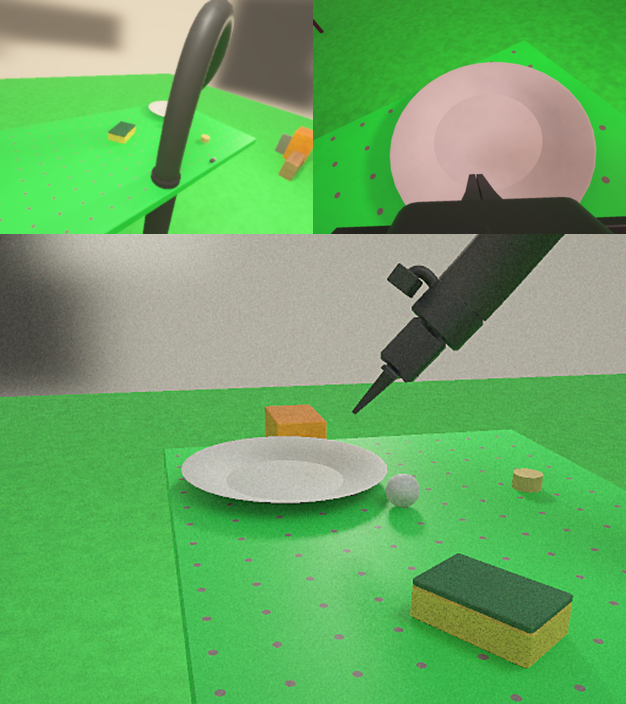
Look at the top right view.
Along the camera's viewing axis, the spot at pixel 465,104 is 1.0 feet out.
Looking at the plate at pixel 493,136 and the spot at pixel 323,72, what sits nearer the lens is the plate at pixel 493,136.
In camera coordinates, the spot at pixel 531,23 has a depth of 6.0 feet.
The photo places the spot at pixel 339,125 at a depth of 4.8 feet.
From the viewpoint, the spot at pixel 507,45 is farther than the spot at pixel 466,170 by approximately 4.7 feet.
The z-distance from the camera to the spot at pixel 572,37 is 5.3 feet.
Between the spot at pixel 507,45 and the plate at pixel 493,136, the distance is 5.2 feet.
